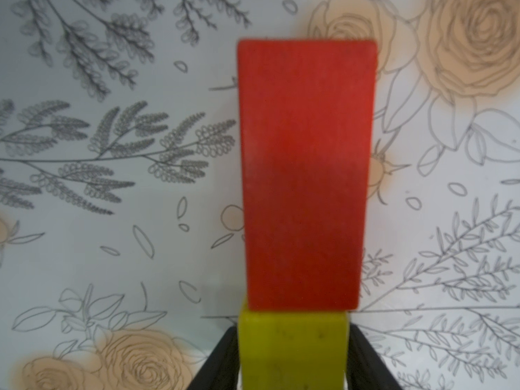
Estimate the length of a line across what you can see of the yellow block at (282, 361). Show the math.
True span ~ 3.0 cm
Edges: (240, 359), (345, 366)
Span in pixels = sqrt((345 - 240)**2 + (366 - 359)**2) = 105 px
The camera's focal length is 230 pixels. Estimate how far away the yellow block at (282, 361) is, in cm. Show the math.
Distance = focal length * true span / span in pixels = 230 * 3.0 / 105 = 6.6 cm
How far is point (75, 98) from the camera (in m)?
0.077
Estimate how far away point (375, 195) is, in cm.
8.4
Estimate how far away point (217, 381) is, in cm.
7.1
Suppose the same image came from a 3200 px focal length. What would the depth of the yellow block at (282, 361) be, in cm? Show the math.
Distance = focal length * true span / span in pixels = 3200 * 3.0 / 105 = 91.4 cm
